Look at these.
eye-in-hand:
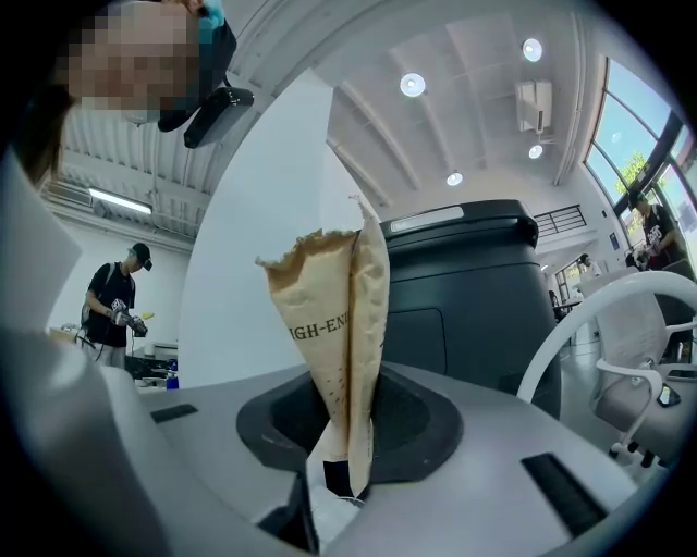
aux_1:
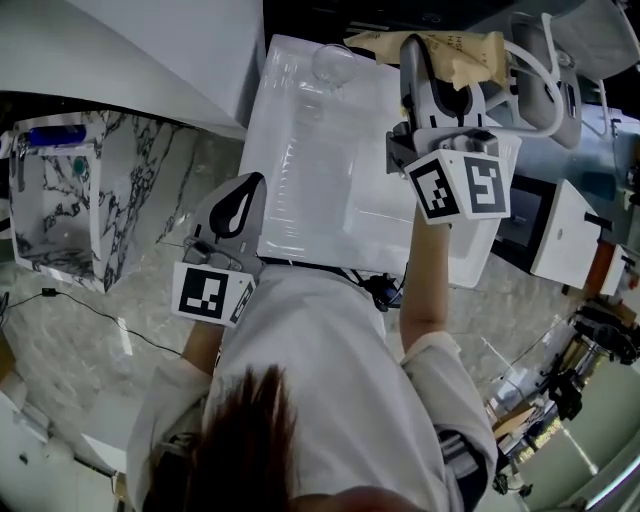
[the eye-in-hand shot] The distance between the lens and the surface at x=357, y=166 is 167.4 inches.
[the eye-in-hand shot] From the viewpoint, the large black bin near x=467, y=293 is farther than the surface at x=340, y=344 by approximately 7.1 inches.
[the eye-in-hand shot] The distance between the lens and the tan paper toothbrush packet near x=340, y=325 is 3.0 inches.
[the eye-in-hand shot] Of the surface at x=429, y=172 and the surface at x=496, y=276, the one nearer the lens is the surface at x=496, y=276.
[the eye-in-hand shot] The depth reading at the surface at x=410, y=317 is 11.5 inches.
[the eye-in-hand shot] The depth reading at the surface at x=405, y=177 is 179.2 inches.
